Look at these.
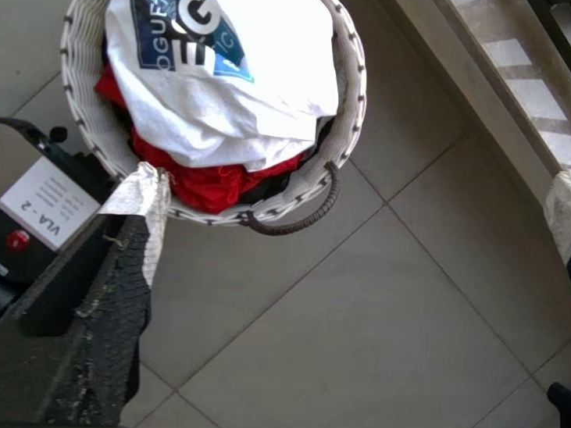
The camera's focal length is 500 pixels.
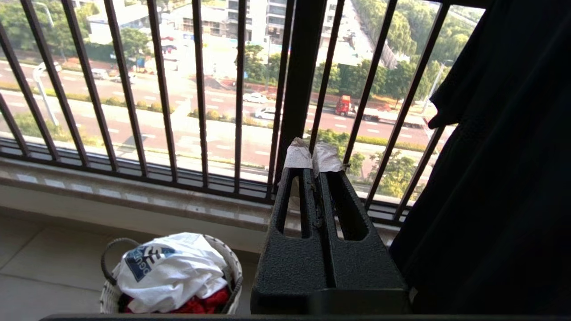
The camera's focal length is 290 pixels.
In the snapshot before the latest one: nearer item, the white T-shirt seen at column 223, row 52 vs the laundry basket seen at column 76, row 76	the white T-shirt
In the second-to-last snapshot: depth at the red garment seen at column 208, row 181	0.710 metres
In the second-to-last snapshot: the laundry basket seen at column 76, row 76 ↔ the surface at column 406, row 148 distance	0.740 metres
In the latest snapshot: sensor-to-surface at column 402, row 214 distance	1.188 metres
